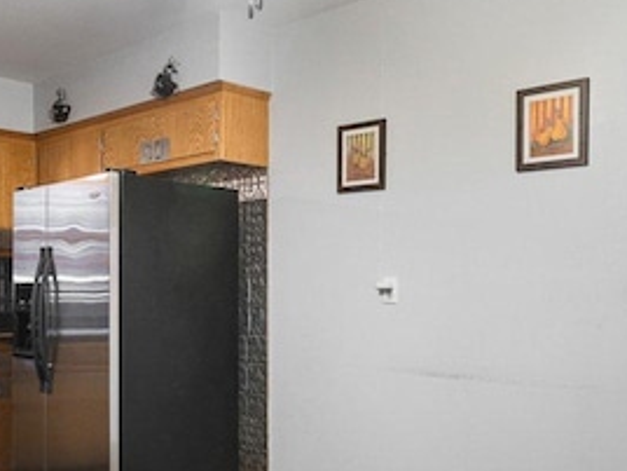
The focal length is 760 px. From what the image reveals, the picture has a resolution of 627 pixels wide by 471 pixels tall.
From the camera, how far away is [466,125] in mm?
3334

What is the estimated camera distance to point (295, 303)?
380cm

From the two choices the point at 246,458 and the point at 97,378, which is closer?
the point at 97,378

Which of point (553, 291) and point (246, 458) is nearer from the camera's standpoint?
point (553, 291)

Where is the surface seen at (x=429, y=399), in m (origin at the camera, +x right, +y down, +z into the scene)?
(0.48, 0.71, 3.33)

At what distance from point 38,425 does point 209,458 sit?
86 cm

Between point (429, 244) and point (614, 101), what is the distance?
2.84 feet

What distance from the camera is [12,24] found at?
377 cm

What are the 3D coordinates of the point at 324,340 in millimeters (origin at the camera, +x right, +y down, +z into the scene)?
(36, 512, 3683)

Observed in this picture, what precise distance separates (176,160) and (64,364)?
1198 mm

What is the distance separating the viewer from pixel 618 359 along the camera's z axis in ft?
9.49

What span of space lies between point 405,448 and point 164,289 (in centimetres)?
128

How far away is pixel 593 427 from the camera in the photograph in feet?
9.57

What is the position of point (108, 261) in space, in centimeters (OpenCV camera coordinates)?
(-89, 11, 322)

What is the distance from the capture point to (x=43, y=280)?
350 centimetres

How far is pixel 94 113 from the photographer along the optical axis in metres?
4.39

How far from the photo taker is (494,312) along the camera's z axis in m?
3.19

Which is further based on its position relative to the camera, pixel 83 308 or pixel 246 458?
pixel 246 458

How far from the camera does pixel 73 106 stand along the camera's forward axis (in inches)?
179

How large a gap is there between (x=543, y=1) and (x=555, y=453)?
171 centimetres

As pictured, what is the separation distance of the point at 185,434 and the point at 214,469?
0.26 metres
